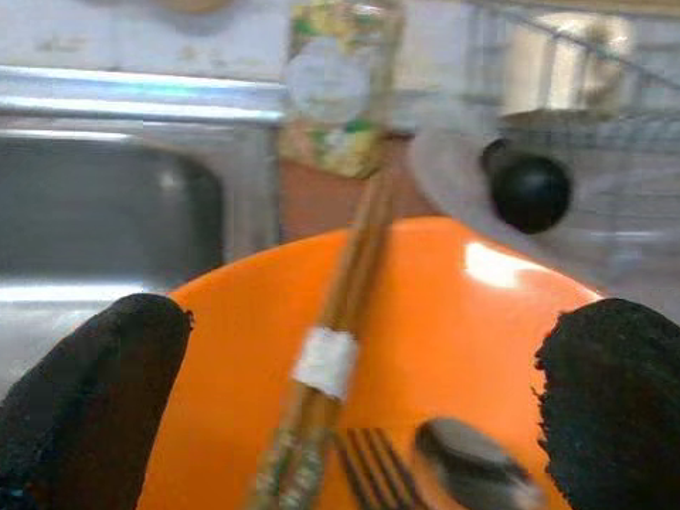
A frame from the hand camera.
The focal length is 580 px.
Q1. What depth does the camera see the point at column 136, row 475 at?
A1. 80 millimeters

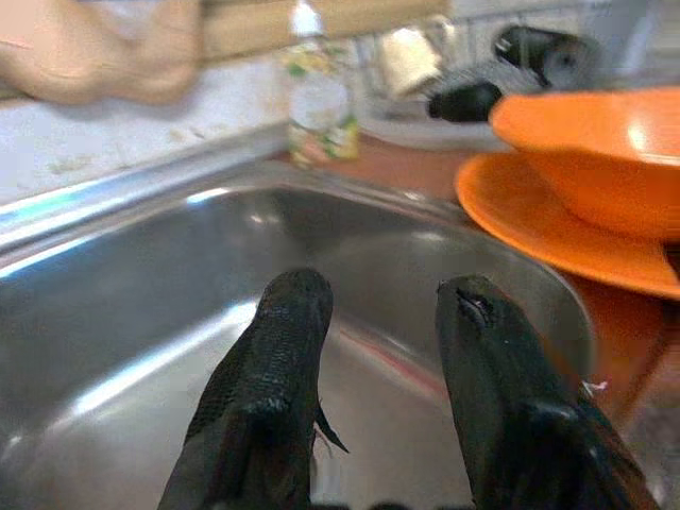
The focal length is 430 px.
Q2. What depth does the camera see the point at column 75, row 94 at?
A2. 388 millimeters

